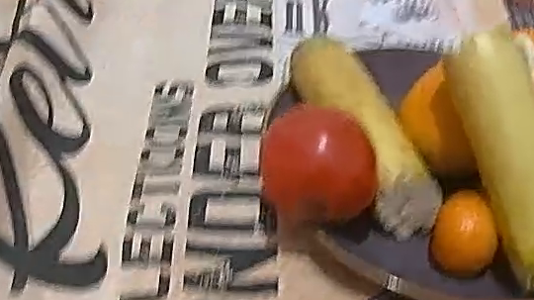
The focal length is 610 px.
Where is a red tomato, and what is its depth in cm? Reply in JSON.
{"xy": [319, 163], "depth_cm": 23.3}
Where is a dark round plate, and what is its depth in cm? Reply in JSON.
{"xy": [401, 265], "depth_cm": 25.9}
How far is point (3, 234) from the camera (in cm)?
25.1
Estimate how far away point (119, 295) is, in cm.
24.3
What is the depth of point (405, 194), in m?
0.26
